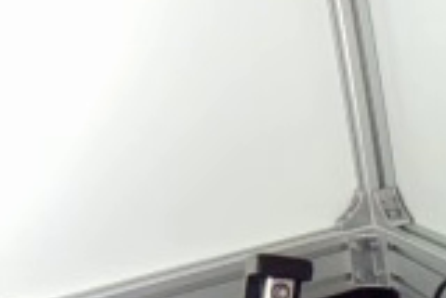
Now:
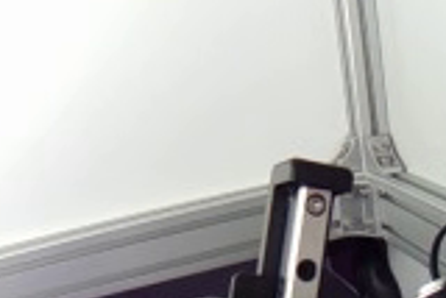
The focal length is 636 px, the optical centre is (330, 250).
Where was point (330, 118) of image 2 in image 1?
[338, 173]
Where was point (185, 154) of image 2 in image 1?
[199, 213]
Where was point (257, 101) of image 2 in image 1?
[267, 160]
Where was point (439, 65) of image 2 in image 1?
[439, 119]
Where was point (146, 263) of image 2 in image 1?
out of view
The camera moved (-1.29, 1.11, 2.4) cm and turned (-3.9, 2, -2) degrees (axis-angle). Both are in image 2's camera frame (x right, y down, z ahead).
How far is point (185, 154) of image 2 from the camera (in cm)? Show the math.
Same point in image 1: (199, 213)
Lens distortion: too large to triangulate
Depth by eye ~ 73.0 cm
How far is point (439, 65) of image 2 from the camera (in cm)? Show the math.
Same point in image 1: (439, 119)
Lens distortion: too large to triangulate
Depth by eye ~ 62.3 cm
